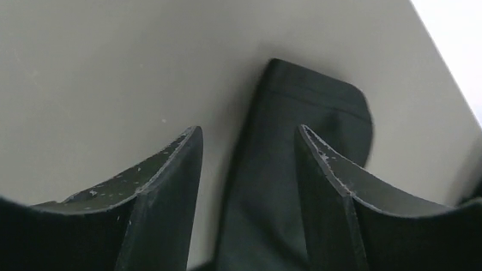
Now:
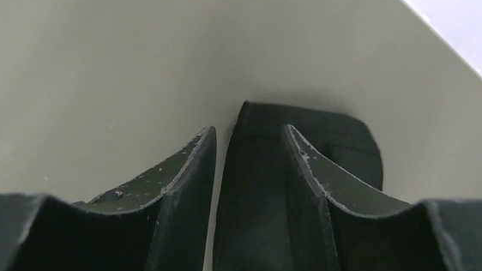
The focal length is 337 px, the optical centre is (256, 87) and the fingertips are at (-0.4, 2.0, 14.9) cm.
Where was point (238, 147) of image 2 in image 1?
[262, 99]
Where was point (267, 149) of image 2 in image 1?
[286, 104]
